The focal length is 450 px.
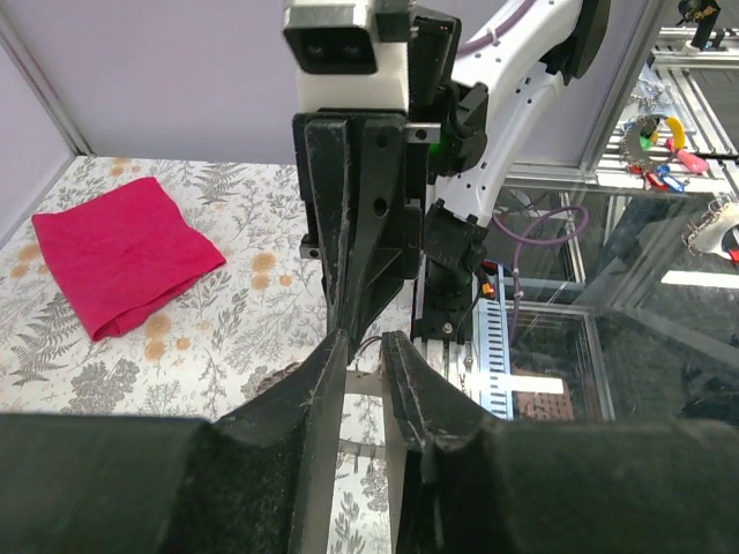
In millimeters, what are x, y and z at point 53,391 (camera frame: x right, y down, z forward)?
(-425, 145, 591)

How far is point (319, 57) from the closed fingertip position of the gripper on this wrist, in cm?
14.8

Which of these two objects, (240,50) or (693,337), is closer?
(693,337)

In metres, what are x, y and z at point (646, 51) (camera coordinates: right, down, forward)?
(0.403, -0.343, 0.654)

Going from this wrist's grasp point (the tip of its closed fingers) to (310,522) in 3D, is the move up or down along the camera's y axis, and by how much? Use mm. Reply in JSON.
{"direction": "down", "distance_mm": 18}

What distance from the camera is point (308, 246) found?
0.288 m

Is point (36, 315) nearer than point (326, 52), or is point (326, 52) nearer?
point (326, 52)

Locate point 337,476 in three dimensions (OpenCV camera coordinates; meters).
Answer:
(-0.040, 0.223, 0.518)

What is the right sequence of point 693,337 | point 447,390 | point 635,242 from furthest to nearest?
point 635,242, point 693,337, point 447,390

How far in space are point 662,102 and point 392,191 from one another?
100.8 centimetres

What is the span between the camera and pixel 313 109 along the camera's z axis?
0.784 ft

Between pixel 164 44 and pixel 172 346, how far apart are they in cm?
51.5

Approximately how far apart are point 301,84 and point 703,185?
0.858 metres

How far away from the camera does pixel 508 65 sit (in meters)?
0.394

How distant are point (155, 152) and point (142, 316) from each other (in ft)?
1.484

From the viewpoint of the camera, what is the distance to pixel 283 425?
7.1cm

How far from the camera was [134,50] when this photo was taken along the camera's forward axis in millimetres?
768

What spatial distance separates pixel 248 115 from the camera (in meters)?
0.845

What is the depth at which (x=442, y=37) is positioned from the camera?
0.274 m

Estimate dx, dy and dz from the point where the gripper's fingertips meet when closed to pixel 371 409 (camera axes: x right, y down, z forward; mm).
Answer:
(2, 140, 416)

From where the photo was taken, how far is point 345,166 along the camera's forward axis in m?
0.227

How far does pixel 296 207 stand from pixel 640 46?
58.7 centimetres

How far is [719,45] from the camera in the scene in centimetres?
107.4

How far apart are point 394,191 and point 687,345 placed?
0.584 meters

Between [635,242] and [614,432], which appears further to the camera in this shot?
[635,242]

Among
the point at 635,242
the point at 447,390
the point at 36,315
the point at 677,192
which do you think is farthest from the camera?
the point at 677,192

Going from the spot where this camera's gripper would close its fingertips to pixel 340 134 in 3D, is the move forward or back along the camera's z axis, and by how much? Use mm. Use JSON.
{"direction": "forward", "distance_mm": 73}
